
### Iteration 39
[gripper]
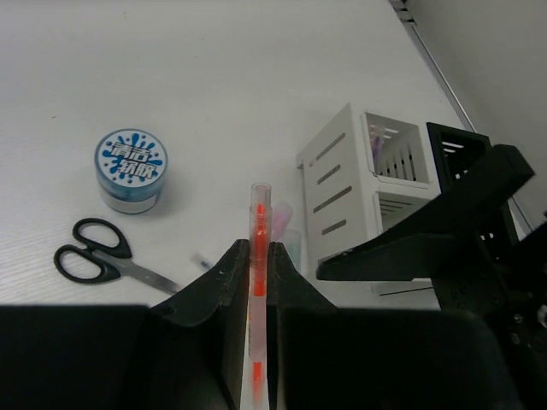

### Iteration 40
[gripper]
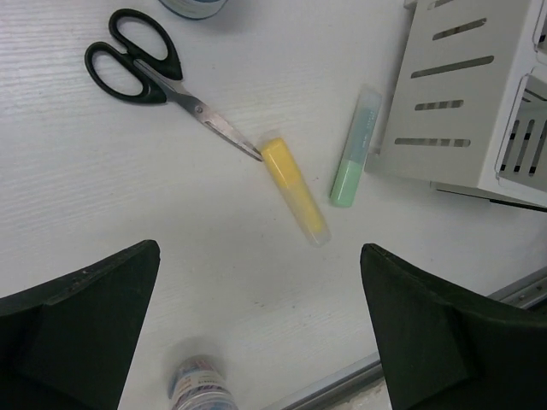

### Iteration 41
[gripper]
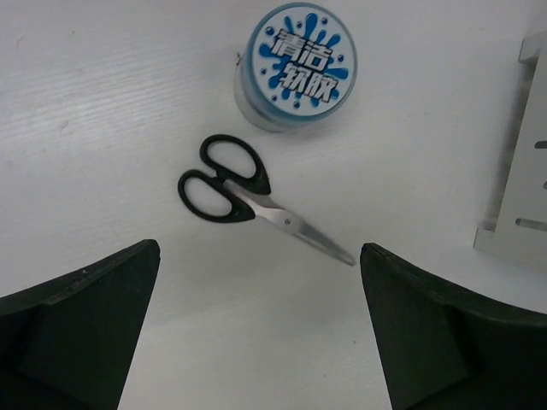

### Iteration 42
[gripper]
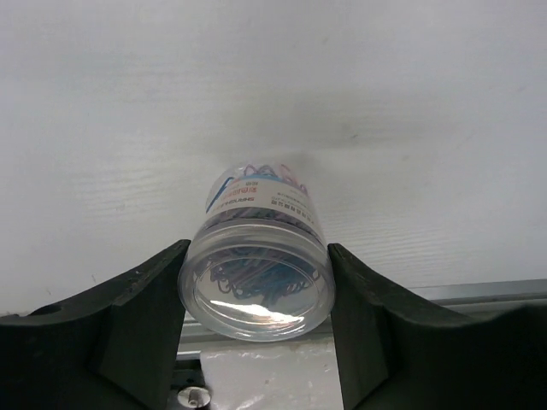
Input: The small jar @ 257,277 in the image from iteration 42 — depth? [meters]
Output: Approximately 0.127 m.
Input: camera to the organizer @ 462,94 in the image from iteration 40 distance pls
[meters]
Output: Around 0.258 m.
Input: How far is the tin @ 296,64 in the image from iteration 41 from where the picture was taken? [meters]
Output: The depth is 0.183 m.
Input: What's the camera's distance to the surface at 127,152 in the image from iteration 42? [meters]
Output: 0.188 m.
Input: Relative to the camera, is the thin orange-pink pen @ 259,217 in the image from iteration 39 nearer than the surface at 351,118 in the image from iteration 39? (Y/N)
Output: Y
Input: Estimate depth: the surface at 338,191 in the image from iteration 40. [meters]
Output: 0.329 m from the camera.
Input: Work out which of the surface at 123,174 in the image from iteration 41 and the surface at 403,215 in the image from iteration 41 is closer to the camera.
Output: Pretty sure it's the surface at 123,174 in the image from iteration 41.
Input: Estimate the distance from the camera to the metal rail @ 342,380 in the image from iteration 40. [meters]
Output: I'd say 0.401 m.
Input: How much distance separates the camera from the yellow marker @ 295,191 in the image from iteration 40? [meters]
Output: Close to 0.310 m.
